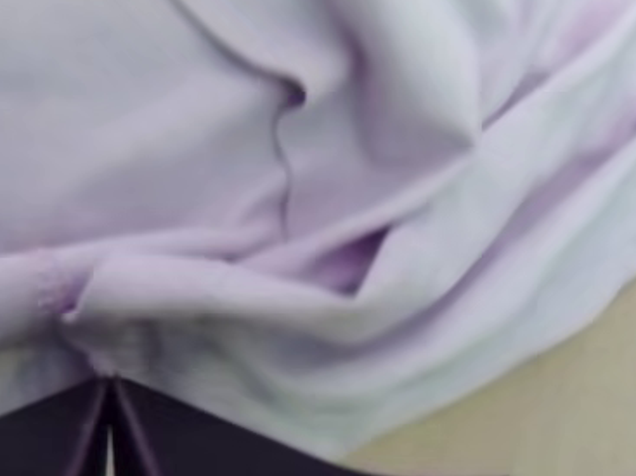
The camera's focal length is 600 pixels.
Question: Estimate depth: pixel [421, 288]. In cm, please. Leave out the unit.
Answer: 15.1

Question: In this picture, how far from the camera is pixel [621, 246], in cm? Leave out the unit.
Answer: 22.0

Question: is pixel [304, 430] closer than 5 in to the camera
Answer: No.

